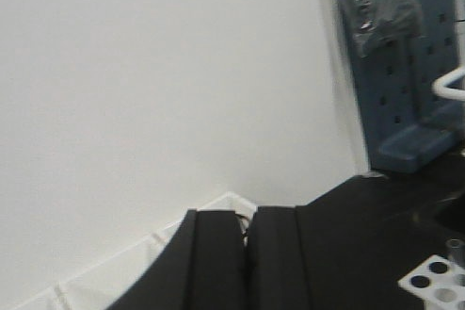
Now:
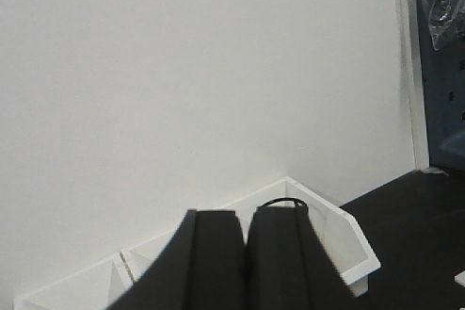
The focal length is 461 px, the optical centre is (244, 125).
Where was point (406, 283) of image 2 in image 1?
[353, 292]
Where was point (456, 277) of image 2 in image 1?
[400, 282]
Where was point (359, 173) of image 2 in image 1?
[301, 185]
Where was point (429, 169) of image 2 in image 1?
[370, 173]
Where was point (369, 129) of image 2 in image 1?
[307, 140]
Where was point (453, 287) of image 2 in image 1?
[397, 292]
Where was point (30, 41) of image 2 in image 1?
out of view
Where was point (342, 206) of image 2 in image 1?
hidden
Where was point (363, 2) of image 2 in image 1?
[289, 14]
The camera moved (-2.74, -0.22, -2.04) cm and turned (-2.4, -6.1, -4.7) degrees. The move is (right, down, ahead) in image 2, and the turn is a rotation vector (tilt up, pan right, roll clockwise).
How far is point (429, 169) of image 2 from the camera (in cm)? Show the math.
In image 1: (370, 173)
Lens distortion: small
Corrected for the turn = (370, 173) rotated by (2.4, 6.1, 4.7) degrees = (420, 167)
Shift in x = 420 - 429 = -9 px, too small to triangulate
Depth ≈ 97.8 cm
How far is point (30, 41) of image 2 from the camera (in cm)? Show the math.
In image 1: out of view, so can't triangulate
Depth ≈ 60.3 cm
